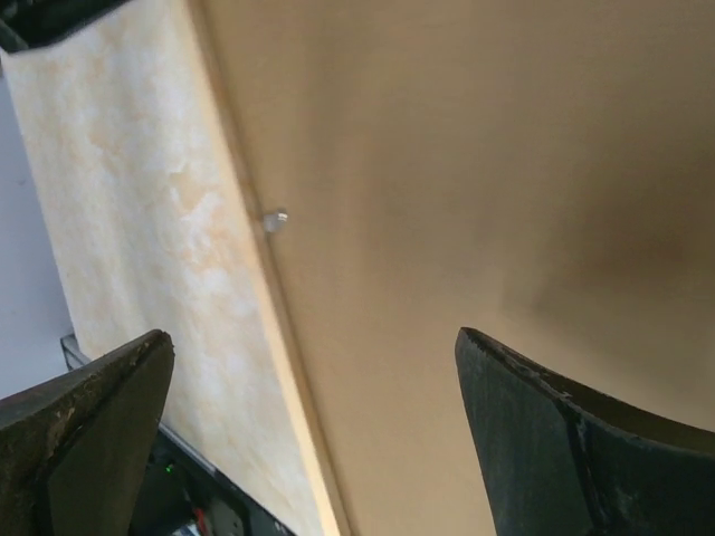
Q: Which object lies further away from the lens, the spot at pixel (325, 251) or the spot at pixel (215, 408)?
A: spot at pixel (215, 408)
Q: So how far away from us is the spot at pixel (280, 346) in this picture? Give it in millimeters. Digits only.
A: 270
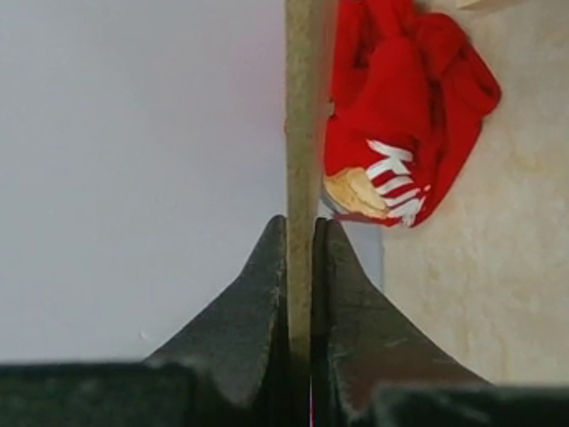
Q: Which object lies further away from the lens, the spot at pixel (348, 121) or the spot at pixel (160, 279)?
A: spot at pixel (160, 279)
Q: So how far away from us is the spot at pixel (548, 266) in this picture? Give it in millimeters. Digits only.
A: 553
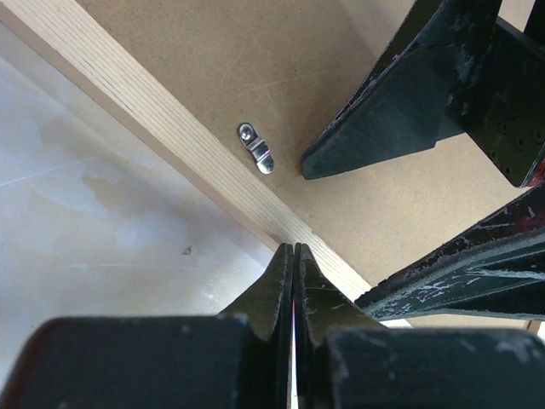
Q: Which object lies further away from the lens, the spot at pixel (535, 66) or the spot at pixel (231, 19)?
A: spot at pixel (231, 19)
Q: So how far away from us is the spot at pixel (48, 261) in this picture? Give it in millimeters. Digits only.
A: 125
